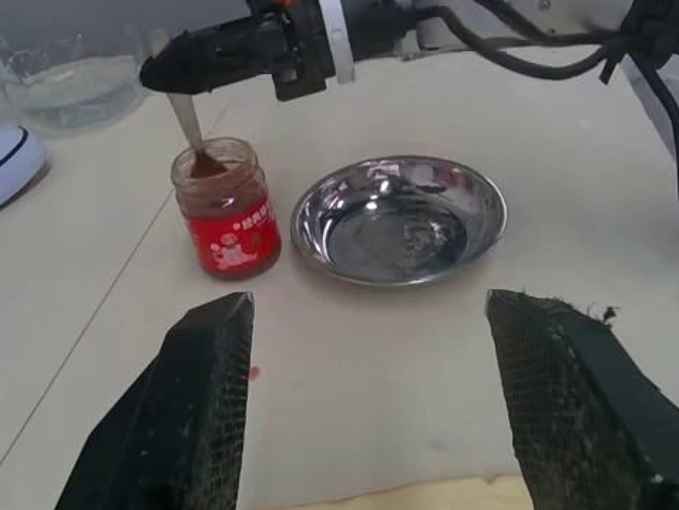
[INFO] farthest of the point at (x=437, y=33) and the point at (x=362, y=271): point at (x=362, y=271)
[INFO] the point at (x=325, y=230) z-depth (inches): 15.6
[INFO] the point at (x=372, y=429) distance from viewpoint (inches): 11.0
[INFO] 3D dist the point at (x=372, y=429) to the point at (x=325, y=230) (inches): 6.2
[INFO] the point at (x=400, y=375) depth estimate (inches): 11.9
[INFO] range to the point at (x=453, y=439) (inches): 10.6
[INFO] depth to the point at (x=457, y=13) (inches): 10.8
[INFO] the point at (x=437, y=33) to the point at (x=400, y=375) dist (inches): 7.0
